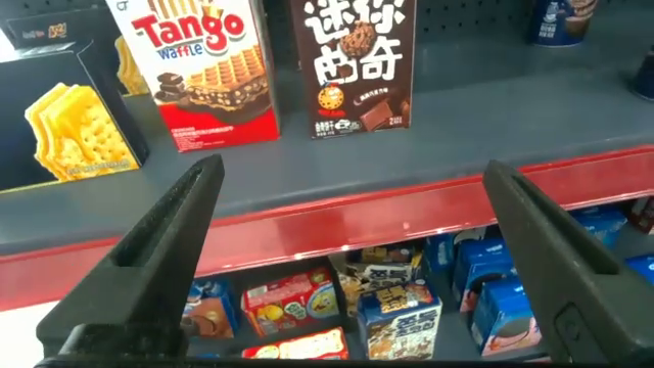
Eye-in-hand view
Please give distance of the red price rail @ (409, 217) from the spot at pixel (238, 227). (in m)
0.128 meters

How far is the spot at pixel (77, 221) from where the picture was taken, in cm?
26.3 centimeters

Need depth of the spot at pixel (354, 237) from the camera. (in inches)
10.2 inches

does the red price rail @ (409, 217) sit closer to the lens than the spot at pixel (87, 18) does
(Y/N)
Y

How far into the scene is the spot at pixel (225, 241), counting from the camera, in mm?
250 millimeters

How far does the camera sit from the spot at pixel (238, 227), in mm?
247 millimeters

